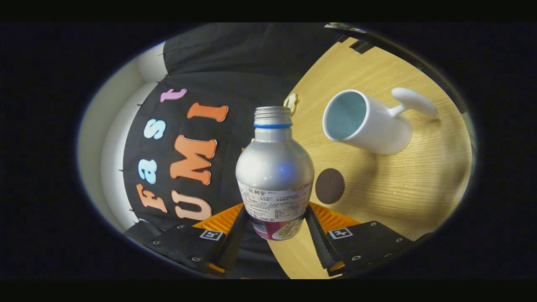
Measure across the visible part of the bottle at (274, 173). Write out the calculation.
Physical span ≈ 5.8 cm
Opposite edges: (235, 173), (313, 173)
Apparent span = 313 - 235 = 78 px
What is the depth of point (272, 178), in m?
0.088
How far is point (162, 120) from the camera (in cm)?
62.8
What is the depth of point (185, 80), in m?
0.639
